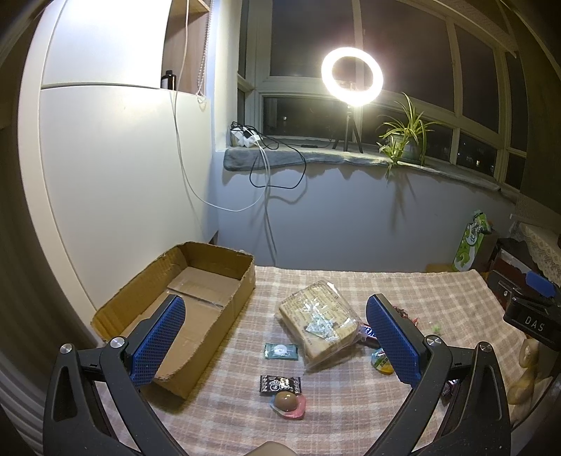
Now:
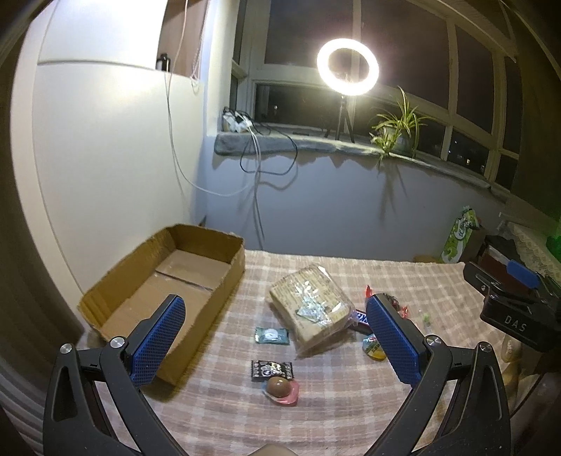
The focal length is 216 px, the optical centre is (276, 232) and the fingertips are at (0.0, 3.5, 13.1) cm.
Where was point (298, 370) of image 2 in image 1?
[306, 385]
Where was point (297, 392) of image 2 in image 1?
[304, 406]
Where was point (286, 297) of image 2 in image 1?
[295, 314]
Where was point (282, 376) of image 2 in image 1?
[289, 390]
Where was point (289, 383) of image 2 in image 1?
[296, 397]
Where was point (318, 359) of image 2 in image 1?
[327, 374]
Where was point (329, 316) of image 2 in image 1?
[337, 333]
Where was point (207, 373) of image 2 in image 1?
[216, 387]
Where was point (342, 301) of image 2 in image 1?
[350, 317]
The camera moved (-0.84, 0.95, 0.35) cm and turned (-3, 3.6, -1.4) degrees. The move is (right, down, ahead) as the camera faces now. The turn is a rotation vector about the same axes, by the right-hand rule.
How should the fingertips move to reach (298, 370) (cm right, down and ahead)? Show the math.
Same point in image 1: (306, 385)
Lens distortion: too large to triangulate
Depth by eye: about 22.5 cm
Right of the camera: about 2.7 cm
Down from the camera: about 16.9 cm
Offset = (right, down, depth) - fingertips = (2.7, 16.9, 22.5) - (0.0, 3.5, 13.1) = (2.7, 13.4, 9.4) cm
Between the fingers? no
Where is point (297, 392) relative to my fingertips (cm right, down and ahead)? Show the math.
Same point in image 1: (304, 406)
Lens distortion: too large to triangulate
Depth by eye: about 19.2 cm
Right of the camera: about 2.4 cm
Down from the camera: about 17.9 cm
Offset = (right, down, depth) - fingertips = (2.4, 17.9, 19.2) - (0.0, 3.5, 13.1) = (2.4, 14.4, 6.1) cm
Between the fingers? no
